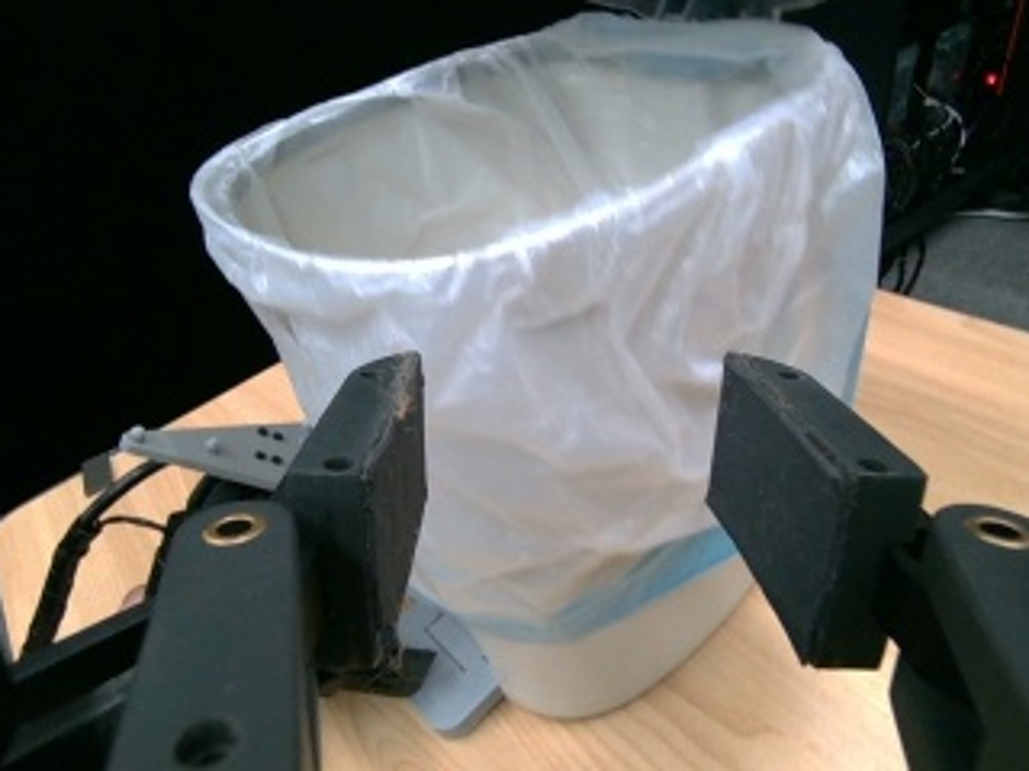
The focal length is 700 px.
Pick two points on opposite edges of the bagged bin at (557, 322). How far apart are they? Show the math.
Actual size ≈ 28.3 cm
Edge pixels: (480, 49), (735, 604)
Size in pixels = √((735 − 480)² + (604 − 49)²) = 611 px
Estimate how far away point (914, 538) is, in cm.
7.6
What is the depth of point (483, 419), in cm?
17.4
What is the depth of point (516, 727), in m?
0.32
